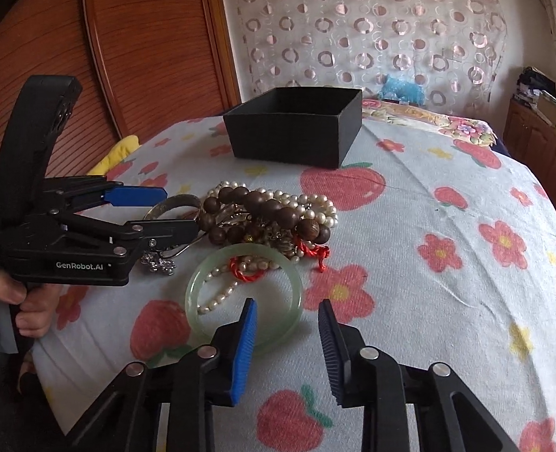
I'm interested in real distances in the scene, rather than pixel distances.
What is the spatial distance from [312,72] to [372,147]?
201.7cm

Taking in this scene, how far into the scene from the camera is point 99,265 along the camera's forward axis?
0.100 metres

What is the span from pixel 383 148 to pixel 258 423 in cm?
28.6

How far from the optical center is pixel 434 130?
0.942 metres

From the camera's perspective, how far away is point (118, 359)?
0.120 m

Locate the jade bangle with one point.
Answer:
(244, 296)

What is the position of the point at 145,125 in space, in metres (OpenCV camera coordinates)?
(-0.576, -0.445, 0.881)

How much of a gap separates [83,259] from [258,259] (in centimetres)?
10.7

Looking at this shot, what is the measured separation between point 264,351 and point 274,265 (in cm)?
5.6

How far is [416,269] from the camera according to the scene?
139mm

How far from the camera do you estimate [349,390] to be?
0.059 meters

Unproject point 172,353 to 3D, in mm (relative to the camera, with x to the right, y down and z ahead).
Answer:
(-65, 76, 123)

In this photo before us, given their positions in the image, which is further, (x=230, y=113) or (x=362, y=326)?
(x=230, y=113)

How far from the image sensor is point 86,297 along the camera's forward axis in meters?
0.163

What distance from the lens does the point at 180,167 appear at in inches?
11.77

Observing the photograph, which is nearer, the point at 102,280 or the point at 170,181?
the point at 102,280

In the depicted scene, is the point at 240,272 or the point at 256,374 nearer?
the point at 256,374

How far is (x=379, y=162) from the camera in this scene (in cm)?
23.6
